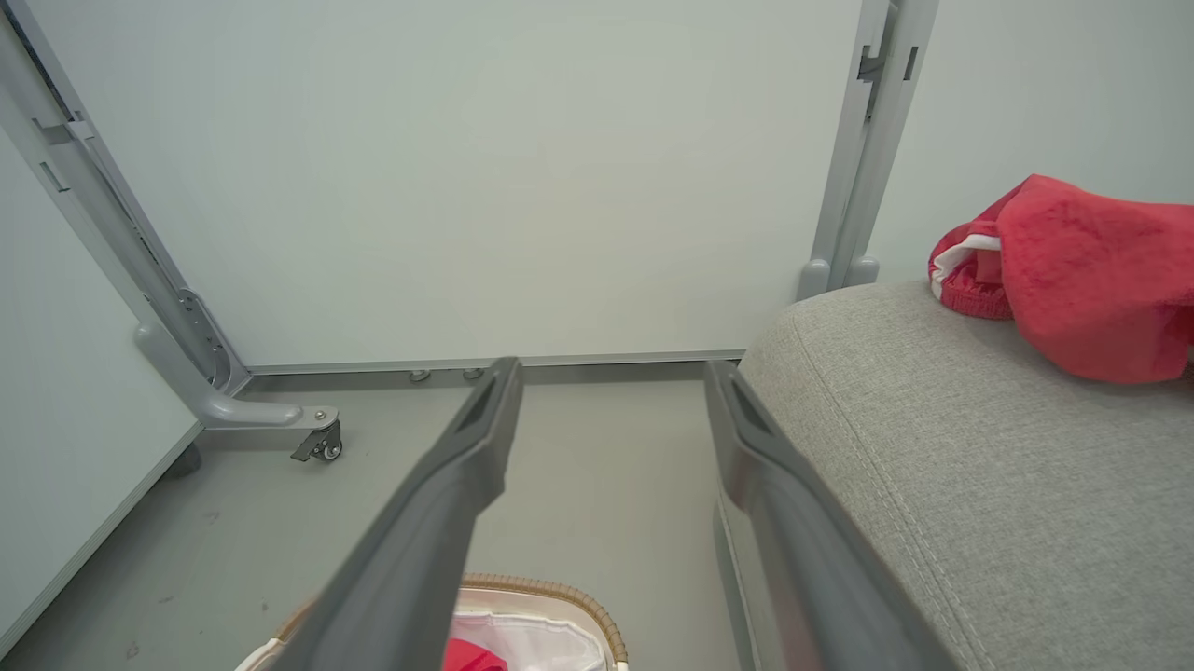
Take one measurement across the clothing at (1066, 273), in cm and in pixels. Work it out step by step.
True span ≈ 9.5 cm
Edges: (1050, 359), (1083, 191)
Apparent span = √((1083 - 1050)² + (359 - 191)²) = 171 px
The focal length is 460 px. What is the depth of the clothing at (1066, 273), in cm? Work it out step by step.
Distance = focal length × true span / apparent span = 460 × 9.5 / 171 = 25.6 cm
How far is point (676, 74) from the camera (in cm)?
52.8
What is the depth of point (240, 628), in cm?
51.9
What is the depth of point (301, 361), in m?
0.790
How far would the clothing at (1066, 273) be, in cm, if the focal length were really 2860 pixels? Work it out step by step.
Distance = focal length × true span / apparent span = 2860 × 9.5 / 171 = 158.9 cm
